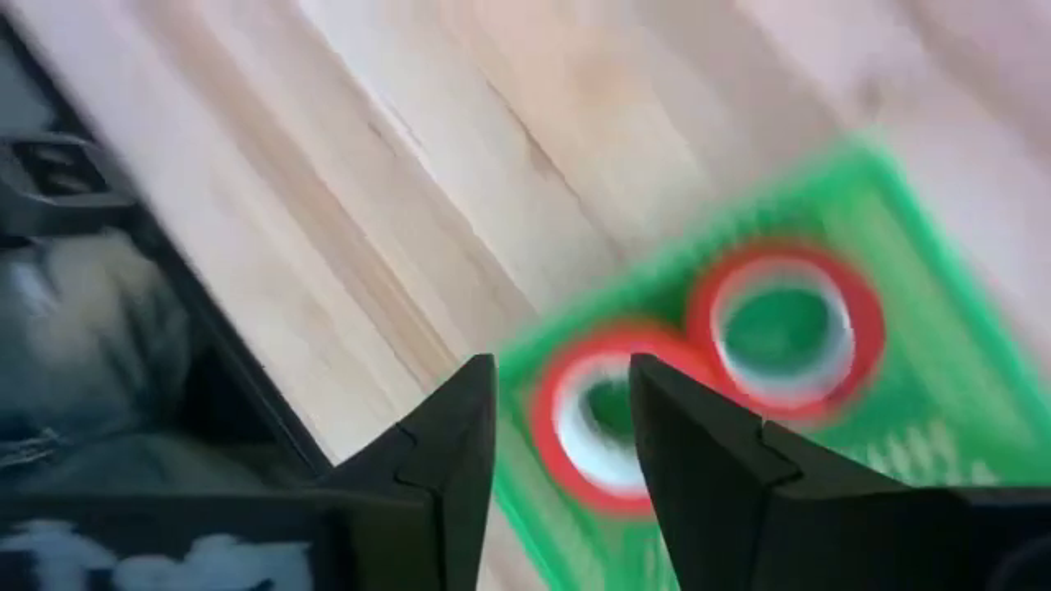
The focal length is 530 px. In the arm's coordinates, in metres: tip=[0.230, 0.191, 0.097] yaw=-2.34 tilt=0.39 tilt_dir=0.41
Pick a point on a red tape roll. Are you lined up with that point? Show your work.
Red tape roll: at (767, 256)
Going straight down, the gripper lands at: (643, 291)
Offset right in the image: about 0.041 m
Offset up in the image: about 0.015 m
Image right, in the arm's axes = (cos(yaw), sin(yaw)) = (cos(-2.34), sin(-2.34)) = (-0.696, -0.718)
Image up, in the arm's axes = (-sin(yaw), cos(yaw)) = (0.718, -0.696)
Move = offset right * image right + offset up * image up = 0.041 * (-0.696, -0.718) + 0.015 * (0.718, -0.696) = (-0.018, -0.040) m
Target = tip + move = (0.230, 0.191) + (-0.018, -0.040) = (0.212, 0.151) m
Length of the move = sqrt((-0.018)^2 + (-0.040)^2) = 0.044 m
Lined up (within 0.02 m)? 0.044 >= 0.02, so no
